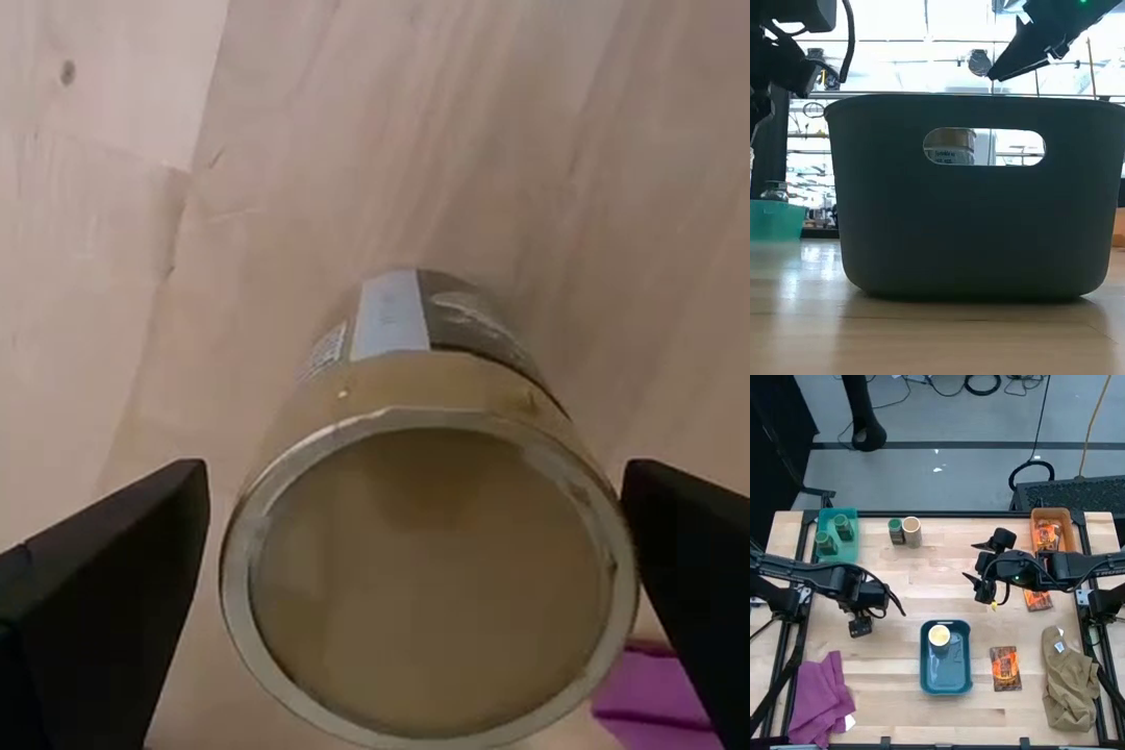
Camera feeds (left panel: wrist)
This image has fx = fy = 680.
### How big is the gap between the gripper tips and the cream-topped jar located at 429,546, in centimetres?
1.9 cm, roughly.

